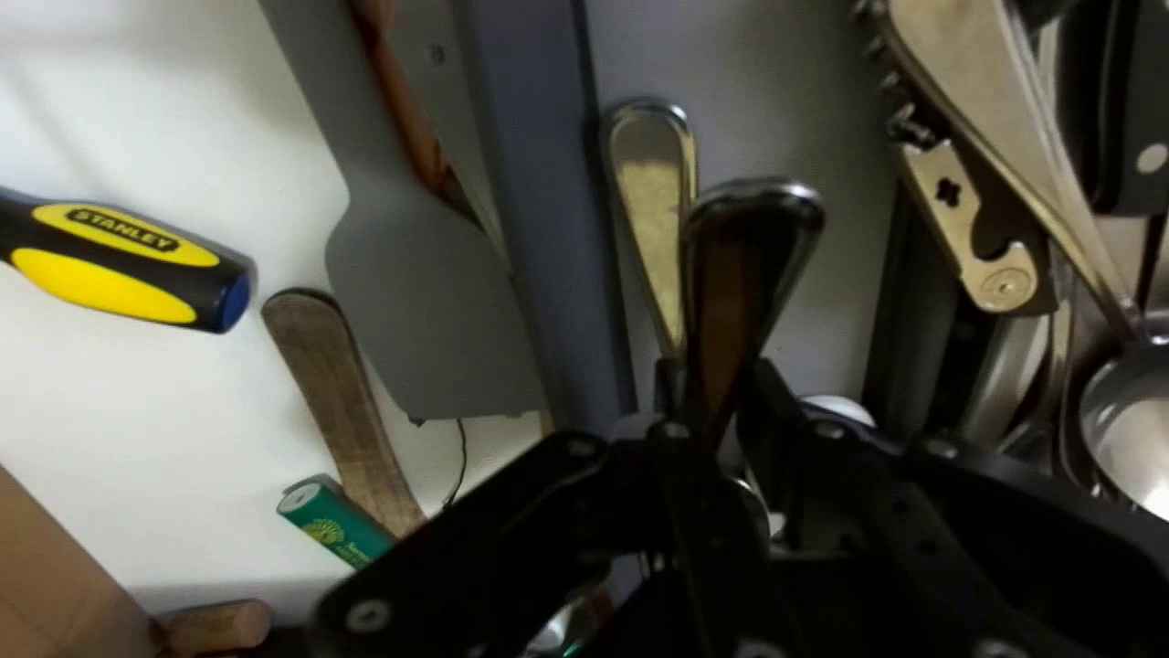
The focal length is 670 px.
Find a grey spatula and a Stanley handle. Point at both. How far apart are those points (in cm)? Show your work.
Grey spatula: pixel (429, 312), depth: about 20.9 cm
Stanley handle: pixel (129, 260), depth: about 19.0 cm
Gap across the image: about 8.2 cm
Depth gap = 20.9 - 19.0 = 1.9 cm
Total distance = sqrt(gap across the image^2 + depth gap^2) = sqrt(8.2^2 + 1.9^2) = 8.4 cm
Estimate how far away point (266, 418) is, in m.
0.263
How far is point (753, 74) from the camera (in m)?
0.168
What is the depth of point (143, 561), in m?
0.329
